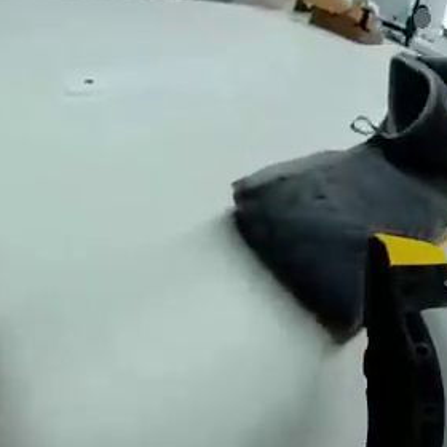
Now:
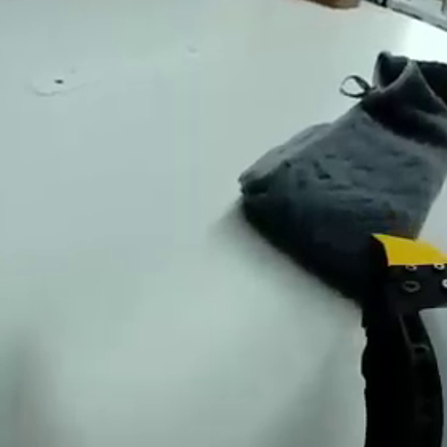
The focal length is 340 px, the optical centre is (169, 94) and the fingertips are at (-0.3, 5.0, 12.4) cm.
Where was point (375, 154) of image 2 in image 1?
[378, 184]
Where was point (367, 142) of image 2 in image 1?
[372, 172]
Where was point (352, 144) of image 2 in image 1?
[355, 171]
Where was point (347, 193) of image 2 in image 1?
[340, 217]
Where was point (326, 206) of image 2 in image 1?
[316, 226]
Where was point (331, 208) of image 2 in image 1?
[320, 228]
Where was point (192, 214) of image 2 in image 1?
[186, 227]
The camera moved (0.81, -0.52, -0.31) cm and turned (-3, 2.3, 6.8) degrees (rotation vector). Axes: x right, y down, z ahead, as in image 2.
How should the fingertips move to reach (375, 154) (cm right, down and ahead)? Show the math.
Same point in image 1: (378, 184)
Lens distortion: too large to triangulate
Depth by eye ≈ 23.8 cm
Right of the camera ≈ 16.9 cm
Down from the camera ≈ 4.9 cm
From the fingertips = (right, down, depth) - fingertips = (16.9, 4.9, 23.8) - (-0.3, 5.0, 12.4) = (17.2, -0.1, 11.4) cm
Is that point where the fingertips would close? no
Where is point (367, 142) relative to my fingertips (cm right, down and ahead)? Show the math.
Same point in image 1: (372, 172)
Lens distortion: too large to triangulate
Depth by eye ≈ 25.2 cm
Right of the camera ≈ 16.9 cm
Down from the camera ≈ 4.1 cm
From the fingertips = (right, down, depth) - fingertips = (16.9, 4.1, 25.2) - (-0.3, 5.0, 12.4) = (17.2, -0.9, 12.8) cm
Is that point where the fingertips would close? no
